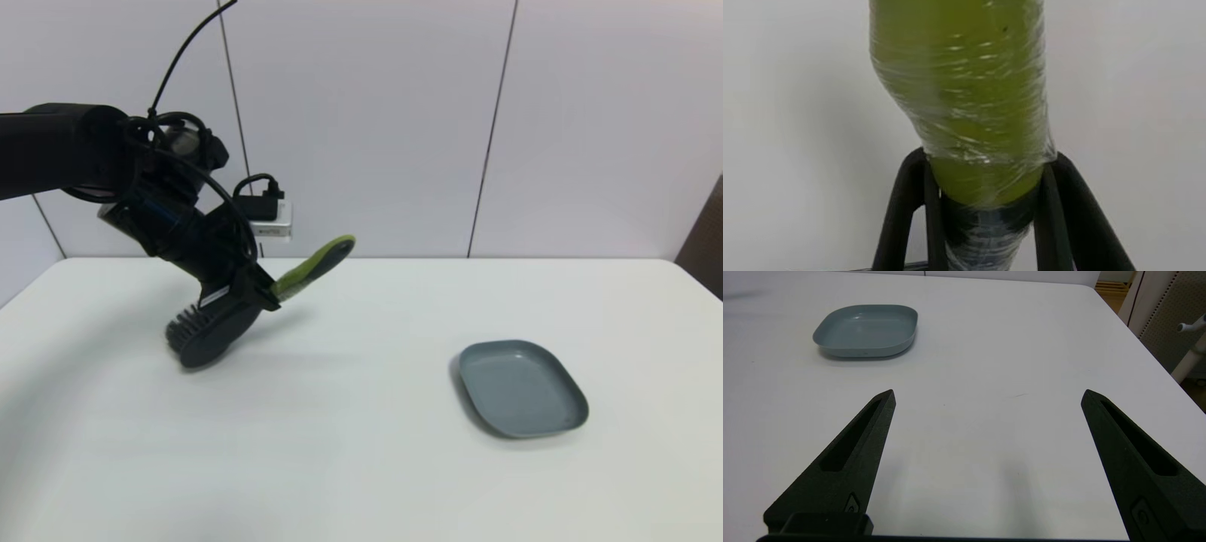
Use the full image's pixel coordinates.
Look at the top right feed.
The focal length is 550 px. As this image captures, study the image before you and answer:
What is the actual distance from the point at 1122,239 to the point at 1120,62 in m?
0.071

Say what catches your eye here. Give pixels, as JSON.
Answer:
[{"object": "brush", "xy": [956, 43]}]

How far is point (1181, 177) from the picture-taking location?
21.6 cm

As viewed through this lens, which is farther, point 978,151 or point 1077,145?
point 1077,145

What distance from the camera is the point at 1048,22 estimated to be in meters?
0.225

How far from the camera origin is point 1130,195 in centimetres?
22.0

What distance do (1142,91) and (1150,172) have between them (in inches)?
1.25

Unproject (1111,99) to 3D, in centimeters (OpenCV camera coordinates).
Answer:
(5.8, -1.4, 22.0)

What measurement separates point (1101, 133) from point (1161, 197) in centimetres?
3.5

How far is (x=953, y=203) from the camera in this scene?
0.109m

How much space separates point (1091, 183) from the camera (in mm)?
223

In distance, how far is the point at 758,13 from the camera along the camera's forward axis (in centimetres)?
25.3

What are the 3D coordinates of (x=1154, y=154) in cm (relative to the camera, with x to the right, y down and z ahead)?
(7.5, 0.8, 21.8)

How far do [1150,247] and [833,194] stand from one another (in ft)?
0.456

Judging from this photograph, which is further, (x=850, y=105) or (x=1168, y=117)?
(x=850, y=105)

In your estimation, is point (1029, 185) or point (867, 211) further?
point (867, 211)

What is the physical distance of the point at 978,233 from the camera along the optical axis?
0.368 feet

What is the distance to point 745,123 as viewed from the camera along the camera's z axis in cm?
25.7
